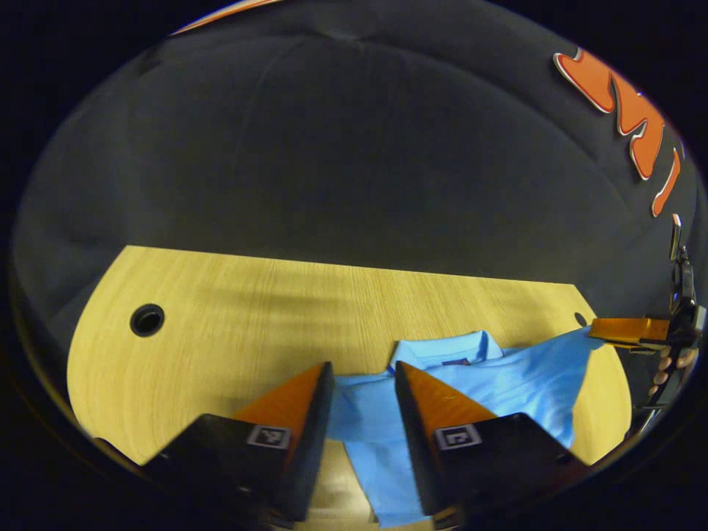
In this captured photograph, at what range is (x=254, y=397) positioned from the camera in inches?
7.62

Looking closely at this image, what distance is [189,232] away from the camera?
11.31 inches

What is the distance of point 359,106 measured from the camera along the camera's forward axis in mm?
159

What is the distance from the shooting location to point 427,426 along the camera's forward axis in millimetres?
68

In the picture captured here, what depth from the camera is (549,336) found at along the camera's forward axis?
313mm

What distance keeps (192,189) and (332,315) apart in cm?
25.5

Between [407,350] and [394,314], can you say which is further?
[394,314]

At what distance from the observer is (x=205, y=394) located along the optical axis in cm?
17.8

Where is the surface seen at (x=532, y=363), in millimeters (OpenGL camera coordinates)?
(248, -155, -231)

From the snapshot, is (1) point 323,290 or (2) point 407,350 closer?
(2) point 407,350

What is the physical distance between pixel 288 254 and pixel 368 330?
6.53 inches

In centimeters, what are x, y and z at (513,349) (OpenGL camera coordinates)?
(24.5, -14.6, -28.2)

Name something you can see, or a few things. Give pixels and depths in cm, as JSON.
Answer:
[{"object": "light blue collared shirt", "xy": [519, 383], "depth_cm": 22.0}, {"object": "black cloth wall", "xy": [335, 162], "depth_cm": 21.1}, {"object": "wooden table", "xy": [224, 332], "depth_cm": 24.6}]

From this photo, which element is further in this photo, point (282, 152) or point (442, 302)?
point (442, 302)

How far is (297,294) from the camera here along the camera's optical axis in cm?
31.3

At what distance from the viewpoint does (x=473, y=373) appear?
0.781ft

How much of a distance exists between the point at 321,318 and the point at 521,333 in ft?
1.089

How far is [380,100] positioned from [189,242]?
340 millimetres
